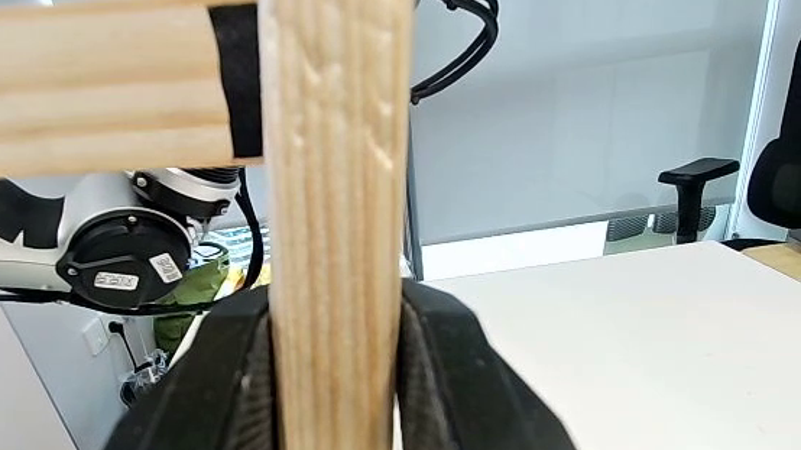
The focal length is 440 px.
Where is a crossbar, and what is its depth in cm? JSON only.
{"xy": [49, 86], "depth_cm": 8.3}
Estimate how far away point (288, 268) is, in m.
0.074
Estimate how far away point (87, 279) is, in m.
0.294
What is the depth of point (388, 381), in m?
0.079
